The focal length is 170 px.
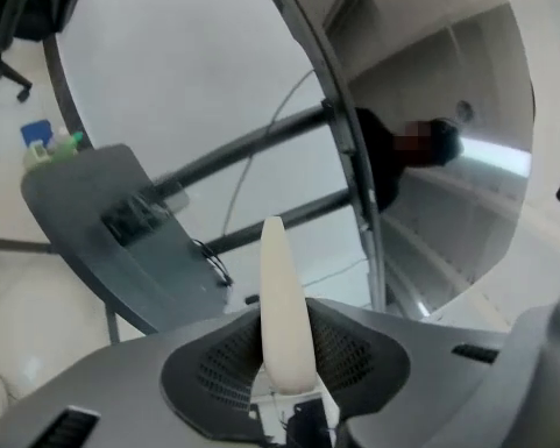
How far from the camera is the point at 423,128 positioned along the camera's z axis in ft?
0.640

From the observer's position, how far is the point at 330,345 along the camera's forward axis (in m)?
0.076

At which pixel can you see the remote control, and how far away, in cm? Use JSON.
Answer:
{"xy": [281, 293], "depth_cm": 9.3}

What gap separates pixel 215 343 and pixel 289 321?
37 mm

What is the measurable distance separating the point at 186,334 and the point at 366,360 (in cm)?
6.9

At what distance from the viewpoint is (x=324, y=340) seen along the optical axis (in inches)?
3.16

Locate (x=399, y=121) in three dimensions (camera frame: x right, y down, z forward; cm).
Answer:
(16.5, -13.9, 19.1)

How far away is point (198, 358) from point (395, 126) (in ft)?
0.972

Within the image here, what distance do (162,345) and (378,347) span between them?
0.075 m

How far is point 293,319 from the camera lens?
0.083 m

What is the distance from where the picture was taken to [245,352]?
79 millimetres

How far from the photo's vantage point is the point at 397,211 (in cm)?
26.0

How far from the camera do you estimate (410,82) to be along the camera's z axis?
0.163 m

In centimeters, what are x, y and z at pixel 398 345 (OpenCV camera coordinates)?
(3.7, 3.8, 4.3)

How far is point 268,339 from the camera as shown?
7.8 centimetres
